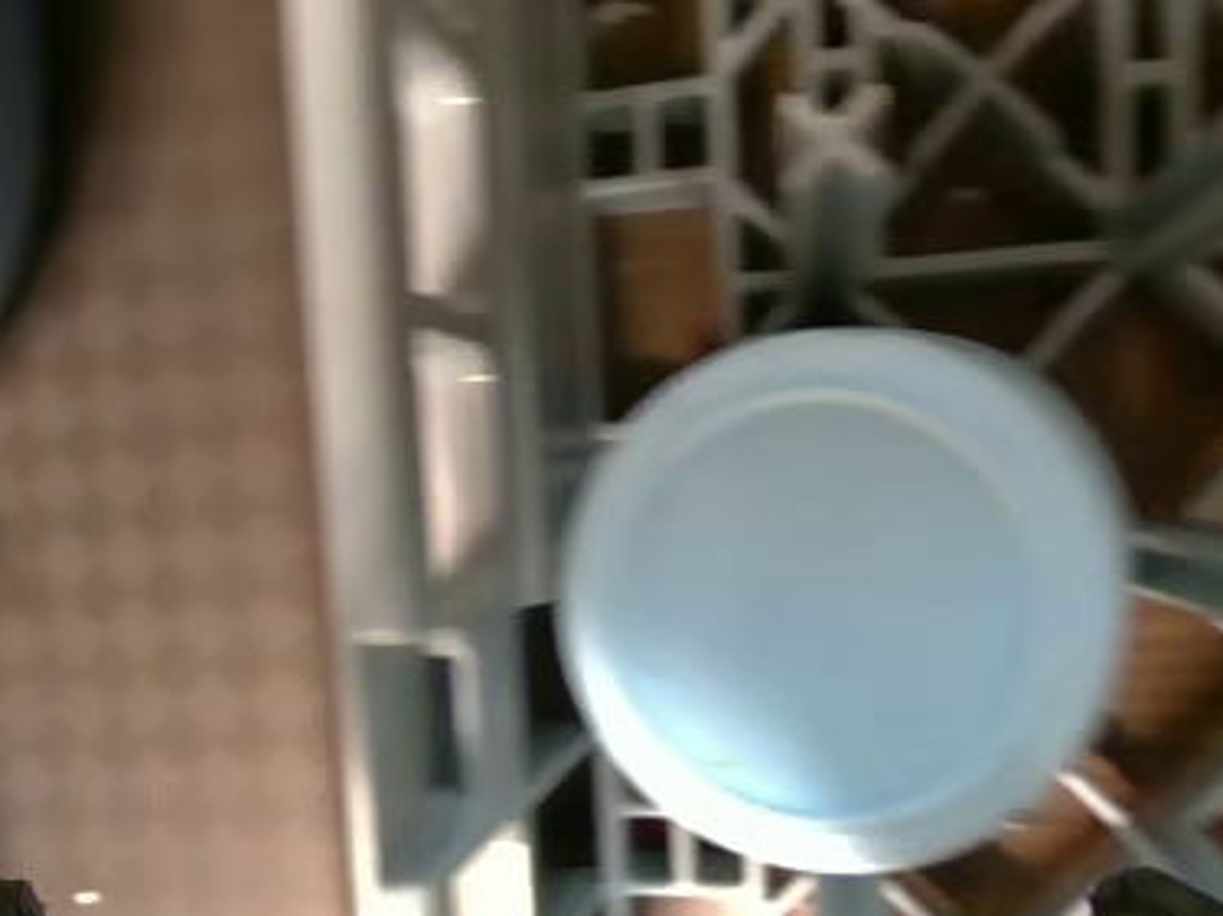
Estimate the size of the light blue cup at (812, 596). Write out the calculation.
Real size ≈ 5.5 cm
Edges: (566, 569), (1120, 631)
Size in the image = √((1120 − 566)² + (631 − 569)²) = 557 px
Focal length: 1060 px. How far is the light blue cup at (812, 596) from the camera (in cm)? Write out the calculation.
Distance from the camera = focal length × real size / size in the image = 1060 × 5.5 / 557 = 10.5 cm
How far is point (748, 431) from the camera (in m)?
0.107
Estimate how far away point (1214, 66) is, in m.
0.171
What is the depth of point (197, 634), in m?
0.242
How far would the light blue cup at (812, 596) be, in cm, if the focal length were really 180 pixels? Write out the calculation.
Distance from the camera = focal length × real size / size in the image = 180 × 5.5 / 557 = 1.8 cm
